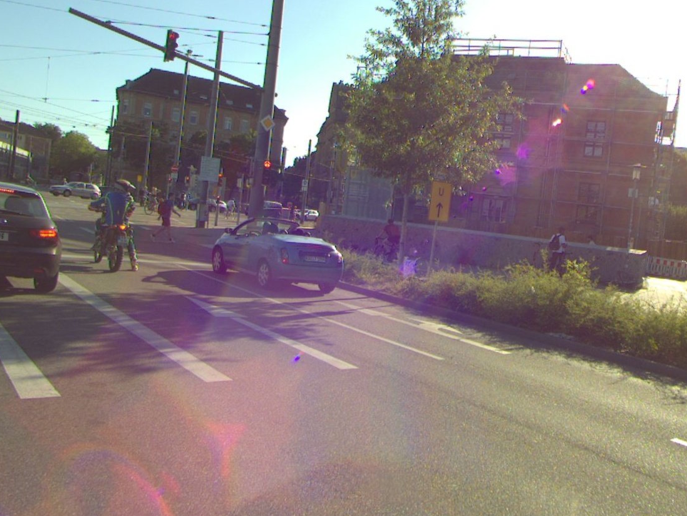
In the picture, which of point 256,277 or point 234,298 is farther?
point 256,277

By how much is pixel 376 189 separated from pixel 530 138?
11.9 m

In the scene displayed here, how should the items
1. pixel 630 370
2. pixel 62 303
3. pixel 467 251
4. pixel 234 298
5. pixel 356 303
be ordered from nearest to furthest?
pixel 630 370, pixel 62 303, pixel 234 298, pixel 356 303, pixel 467 251

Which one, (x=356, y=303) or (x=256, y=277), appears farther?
(x=256, y=277)

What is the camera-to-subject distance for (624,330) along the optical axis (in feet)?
29.8

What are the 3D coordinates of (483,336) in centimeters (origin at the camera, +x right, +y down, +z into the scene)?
(232, 125, 1005)

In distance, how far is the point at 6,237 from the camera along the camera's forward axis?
347 inches

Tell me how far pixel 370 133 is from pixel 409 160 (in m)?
1.36

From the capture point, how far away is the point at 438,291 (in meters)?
12.9

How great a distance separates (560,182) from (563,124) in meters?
3.79

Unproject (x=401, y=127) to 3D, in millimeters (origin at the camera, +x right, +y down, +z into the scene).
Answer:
(1298, -2753, 13466)

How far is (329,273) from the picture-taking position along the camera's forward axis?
1300 centimetres

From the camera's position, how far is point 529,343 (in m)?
9.79

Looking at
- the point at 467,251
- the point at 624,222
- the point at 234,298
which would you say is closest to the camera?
the point at 234,298

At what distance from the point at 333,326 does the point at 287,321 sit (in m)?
0.69

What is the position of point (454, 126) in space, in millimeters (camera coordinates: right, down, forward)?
(2338, -2642, 12638)

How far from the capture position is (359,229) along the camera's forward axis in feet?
91.5

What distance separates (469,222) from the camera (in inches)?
1535

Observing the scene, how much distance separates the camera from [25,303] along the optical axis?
337 inches

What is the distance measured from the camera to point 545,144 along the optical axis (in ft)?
131

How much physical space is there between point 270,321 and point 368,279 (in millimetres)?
6547

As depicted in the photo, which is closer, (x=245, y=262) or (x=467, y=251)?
(x=245, y=262)

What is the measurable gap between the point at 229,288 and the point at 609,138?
3335 centimetres
